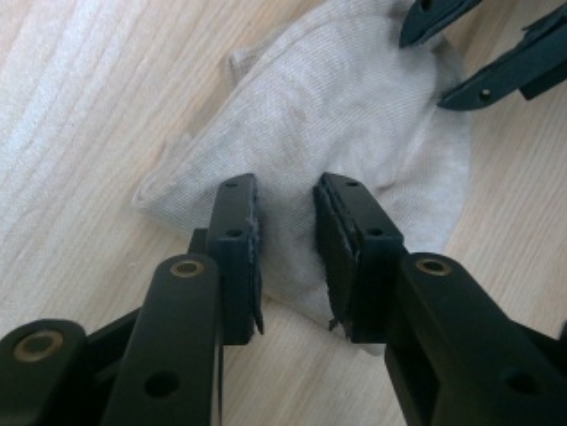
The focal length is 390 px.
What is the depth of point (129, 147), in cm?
11.5
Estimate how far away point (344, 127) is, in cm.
9.7
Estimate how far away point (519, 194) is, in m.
0.142
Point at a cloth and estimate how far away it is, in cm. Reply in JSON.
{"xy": [328, 111], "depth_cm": 10.0}
